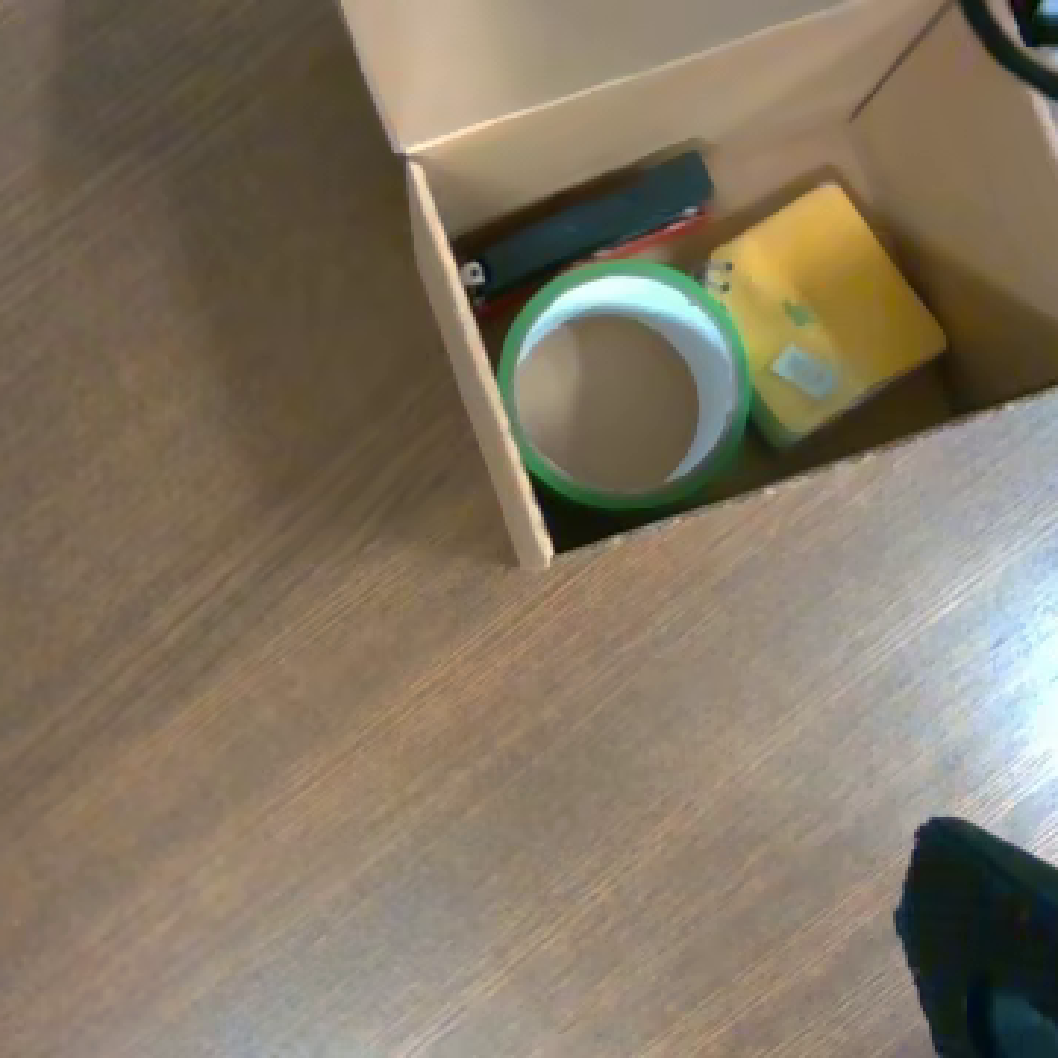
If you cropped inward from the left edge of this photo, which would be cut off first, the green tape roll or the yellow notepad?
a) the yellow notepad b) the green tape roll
b)
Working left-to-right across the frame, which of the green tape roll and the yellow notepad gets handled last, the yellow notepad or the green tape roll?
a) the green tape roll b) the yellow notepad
b)
